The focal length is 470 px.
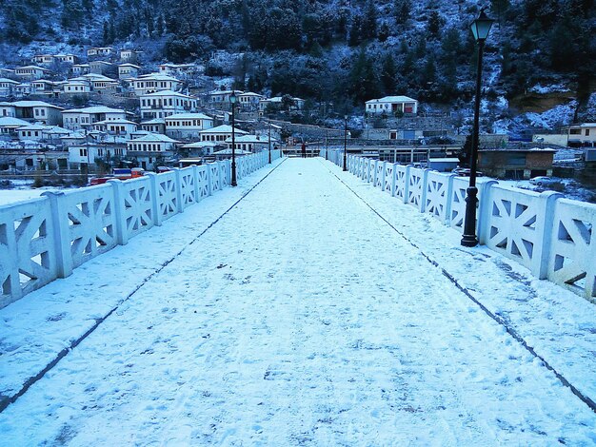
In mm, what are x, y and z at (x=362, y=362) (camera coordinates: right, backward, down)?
(542, -3945, 1175)

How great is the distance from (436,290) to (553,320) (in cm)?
141

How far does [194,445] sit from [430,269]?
483cm

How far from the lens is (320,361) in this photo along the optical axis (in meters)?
3.96

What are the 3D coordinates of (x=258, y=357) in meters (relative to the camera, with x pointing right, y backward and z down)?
(-0.34, -4.05, 1.16)

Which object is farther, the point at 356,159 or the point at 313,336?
the point at 356,159

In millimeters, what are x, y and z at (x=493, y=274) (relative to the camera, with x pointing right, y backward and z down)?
(2754, -6590, 717)

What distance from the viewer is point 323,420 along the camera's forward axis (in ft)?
10.3

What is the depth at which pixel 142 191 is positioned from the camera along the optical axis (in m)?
9.66

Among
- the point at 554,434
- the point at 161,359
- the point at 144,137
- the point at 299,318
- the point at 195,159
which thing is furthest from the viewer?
the point at 144,137

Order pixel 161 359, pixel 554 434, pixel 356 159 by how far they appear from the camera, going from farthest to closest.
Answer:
pixel 356 159 > pixel 161 359 > pixel 554 434

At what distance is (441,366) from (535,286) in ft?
9.09

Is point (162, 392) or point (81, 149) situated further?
point (81, 149)

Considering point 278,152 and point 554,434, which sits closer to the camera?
point 554,434

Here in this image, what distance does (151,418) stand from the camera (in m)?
3.15

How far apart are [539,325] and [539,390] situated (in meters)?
1.33

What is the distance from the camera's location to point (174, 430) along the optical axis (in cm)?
304

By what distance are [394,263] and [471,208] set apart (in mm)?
2063

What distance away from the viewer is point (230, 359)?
3992 mm

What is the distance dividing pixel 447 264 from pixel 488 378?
3.57 m

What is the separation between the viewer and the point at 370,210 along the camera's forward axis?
511 inches

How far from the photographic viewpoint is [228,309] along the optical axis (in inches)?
206

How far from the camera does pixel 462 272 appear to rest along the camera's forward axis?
263 inches
